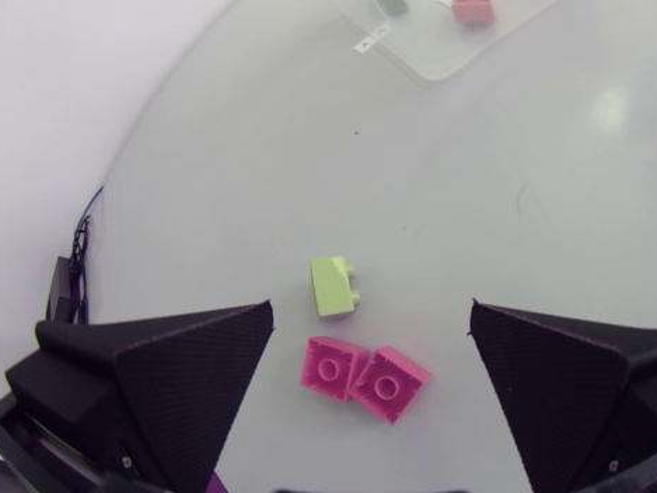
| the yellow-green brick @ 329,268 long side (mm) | 30 |
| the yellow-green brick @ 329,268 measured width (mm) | 19 |
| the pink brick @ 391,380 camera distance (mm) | 151 |
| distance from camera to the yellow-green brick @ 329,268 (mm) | 170 |
